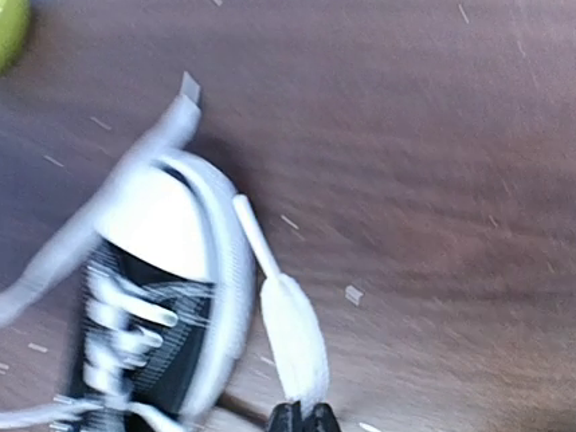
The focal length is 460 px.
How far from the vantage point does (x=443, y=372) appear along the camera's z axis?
0.662 feet

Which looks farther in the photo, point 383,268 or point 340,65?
point 340,65

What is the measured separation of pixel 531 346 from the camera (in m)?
0.19

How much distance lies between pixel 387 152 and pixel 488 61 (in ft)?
0.25

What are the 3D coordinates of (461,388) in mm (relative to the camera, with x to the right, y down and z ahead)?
(82, 84, 198)

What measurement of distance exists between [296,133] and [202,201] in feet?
0.22

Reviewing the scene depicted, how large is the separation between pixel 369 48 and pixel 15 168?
0.28 m

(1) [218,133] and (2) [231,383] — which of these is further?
(1) [218,133]

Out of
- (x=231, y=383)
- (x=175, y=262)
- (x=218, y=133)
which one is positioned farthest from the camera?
(x=218, y=133)

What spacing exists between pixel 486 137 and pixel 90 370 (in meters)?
0.24

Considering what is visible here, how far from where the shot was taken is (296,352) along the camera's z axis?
0.302ft

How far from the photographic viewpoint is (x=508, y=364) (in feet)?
0.63

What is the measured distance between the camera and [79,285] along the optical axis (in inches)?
10.78

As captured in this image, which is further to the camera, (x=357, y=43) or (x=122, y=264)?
(x=357, y=43)

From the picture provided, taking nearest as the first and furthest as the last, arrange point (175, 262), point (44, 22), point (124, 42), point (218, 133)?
point (175, 262) < point (218, 133) < point (124, 42) < point (44, 22)

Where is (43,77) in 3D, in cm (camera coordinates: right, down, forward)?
(-19.8, -10.8, 31.9)

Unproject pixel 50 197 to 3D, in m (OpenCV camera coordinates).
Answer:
(-0.169, -0.010, 0.294)

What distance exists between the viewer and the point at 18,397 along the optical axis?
0.28 m

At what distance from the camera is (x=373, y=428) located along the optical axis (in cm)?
20.7

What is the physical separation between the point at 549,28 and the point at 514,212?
10.7 centimetres

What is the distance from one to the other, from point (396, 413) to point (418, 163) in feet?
0.41

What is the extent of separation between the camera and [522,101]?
0.681ft

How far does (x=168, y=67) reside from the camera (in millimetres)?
278
